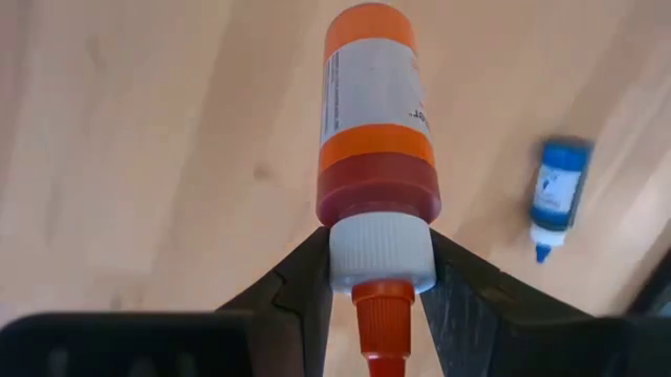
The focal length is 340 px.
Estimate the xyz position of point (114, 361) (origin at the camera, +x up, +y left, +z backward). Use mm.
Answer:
(-19, 24, -37)

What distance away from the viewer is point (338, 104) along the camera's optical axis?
0.10 metres

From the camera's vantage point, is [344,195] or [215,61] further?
[215,61]

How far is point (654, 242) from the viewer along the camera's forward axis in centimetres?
38.4

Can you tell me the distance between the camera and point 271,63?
221 millimetres

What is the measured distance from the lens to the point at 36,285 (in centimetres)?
23.4

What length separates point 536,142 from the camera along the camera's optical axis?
0.29 m

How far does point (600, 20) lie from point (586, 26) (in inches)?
0.50

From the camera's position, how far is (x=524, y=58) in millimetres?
264

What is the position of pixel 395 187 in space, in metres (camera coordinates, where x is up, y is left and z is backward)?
(0.000, -0.016, -0.087)

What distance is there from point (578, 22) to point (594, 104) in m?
0.07

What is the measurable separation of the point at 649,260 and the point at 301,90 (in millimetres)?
449

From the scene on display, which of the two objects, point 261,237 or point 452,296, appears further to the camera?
point 261,237

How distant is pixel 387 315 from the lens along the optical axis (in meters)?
0.08

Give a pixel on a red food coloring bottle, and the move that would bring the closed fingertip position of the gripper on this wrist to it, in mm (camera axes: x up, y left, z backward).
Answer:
(374,125), offset (36, -1, 16)

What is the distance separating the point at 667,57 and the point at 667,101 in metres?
0.04

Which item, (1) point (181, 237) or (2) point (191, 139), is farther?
(1) point (181, 237)

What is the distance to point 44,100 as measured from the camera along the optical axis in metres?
0.20
